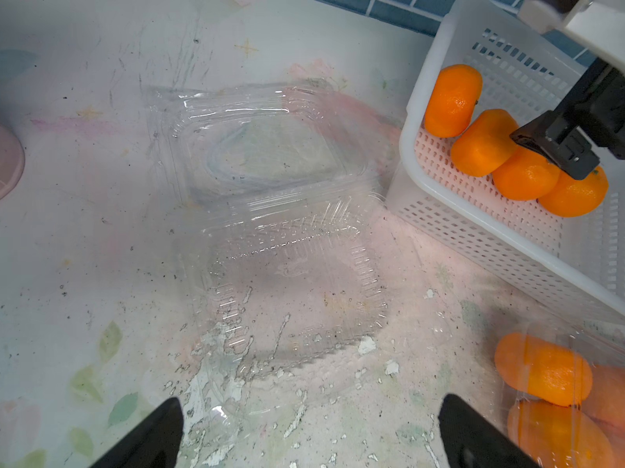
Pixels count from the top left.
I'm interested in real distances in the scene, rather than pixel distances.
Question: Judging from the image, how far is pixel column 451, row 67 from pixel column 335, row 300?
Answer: 277 mm

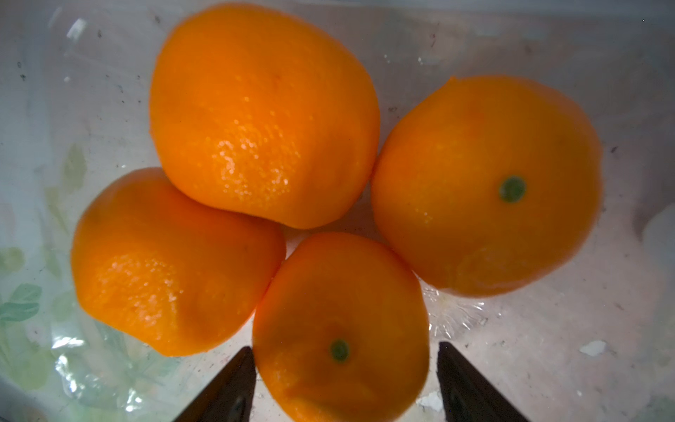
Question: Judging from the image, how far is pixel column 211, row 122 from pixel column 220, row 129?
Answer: 3 mm

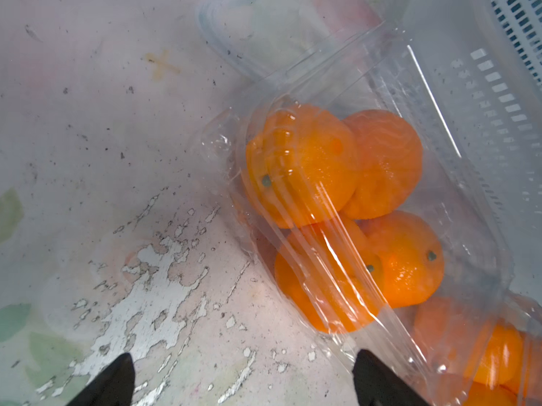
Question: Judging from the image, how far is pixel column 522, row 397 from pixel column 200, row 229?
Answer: 306 mm

